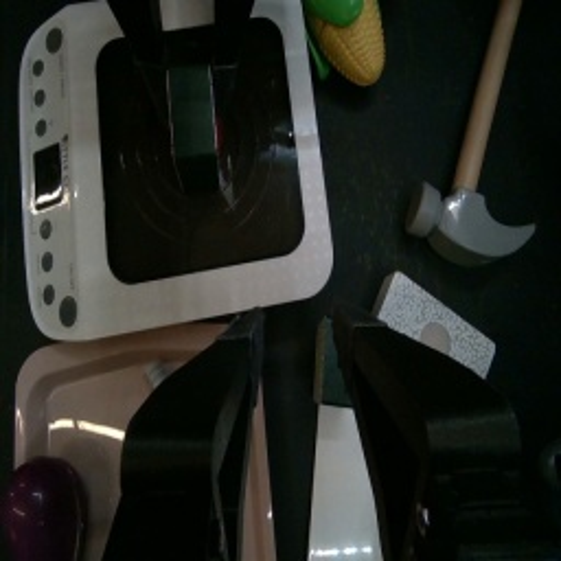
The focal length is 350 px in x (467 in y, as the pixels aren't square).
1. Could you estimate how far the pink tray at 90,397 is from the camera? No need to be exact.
9 in
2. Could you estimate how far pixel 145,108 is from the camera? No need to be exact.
9 in
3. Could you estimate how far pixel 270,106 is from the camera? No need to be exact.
9 in
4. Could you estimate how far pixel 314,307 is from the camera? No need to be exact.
10 in
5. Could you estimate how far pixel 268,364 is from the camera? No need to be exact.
10 in
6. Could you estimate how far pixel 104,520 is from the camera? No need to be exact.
9 in
